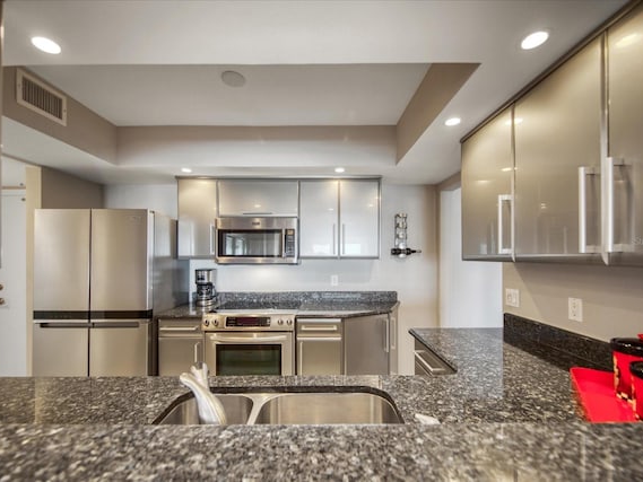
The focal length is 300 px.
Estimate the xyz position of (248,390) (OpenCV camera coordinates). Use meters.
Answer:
(-0.29, 0.59, 1.19)

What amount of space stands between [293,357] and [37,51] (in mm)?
2463

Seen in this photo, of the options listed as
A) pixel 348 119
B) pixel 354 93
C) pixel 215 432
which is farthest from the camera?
pixel 348 119

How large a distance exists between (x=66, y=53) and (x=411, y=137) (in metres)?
1.98

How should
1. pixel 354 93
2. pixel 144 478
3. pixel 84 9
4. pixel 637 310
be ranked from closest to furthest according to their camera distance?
1. pixel 144 478
2. pixel 84 9
3. pixel 637 310
4. pixel 354 93

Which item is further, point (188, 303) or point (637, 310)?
point (188, 303)

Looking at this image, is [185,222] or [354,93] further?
[185,222]

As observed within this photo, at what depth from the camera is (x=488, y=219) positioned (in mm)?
1744

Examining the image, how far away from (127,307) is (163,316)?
0.29m

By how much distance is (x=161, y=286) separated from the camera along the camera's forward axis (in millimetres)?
2676

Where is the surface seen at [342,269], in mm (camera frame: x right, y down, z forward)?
(233, 314, 3383)

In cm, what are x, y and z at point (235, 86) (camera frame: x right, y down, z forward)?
(-58, -103, 202)

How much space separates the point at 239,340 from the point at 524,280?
2.17 m

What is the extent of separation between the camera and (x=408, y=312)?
341 centimetres

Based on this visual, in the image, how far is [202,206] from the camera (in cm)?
300

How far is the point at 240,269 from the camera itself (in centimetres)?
335

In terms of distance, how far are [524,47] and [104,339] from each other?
10.7 ft

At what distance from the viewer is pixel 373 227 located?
3.05 meters

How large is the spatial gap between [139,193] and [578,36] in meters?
3.69

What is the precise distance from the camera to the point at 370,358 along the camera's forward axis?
2.80 meters

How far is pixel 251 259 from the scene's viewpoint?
9.70 ft

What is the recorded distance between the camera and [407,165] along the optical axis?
2.66 m

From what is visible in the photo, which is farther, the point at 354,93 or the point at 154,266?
the point at 154,266
